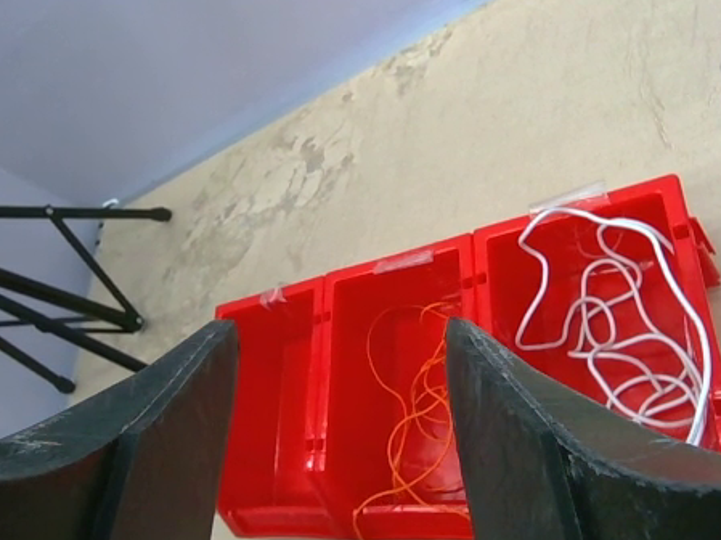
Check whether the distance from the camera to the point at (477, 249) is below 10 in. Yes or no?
no
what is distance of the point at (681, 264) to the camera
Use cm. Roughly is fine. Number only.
32
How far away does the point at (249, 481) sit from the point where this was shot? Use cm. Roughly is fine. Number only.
51
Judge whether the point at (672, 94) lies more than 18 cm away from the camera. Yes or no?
yes
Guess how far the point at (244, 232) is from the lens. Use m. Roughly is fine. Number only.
0.68
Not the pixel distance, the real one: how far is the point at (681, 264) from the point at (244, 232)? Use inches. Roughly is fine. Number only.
18
